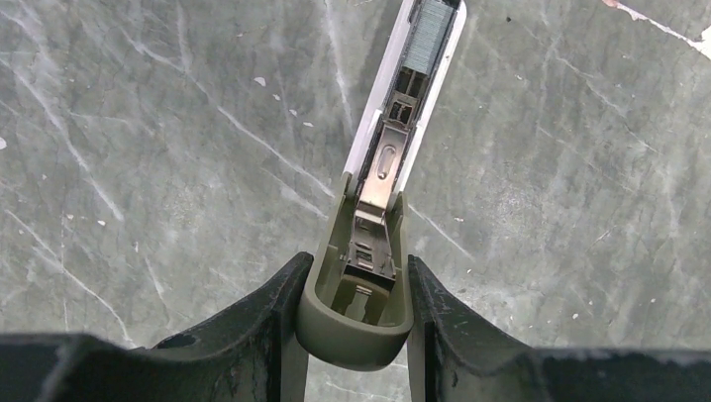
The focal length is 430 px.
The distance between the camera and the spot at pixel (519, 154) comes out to 0.213 metres.
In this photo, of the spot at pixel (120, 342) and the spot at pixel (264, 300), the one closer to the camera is the spot at pixel (264, 300).
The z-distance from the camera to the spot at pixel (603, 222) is 0.220 metres.
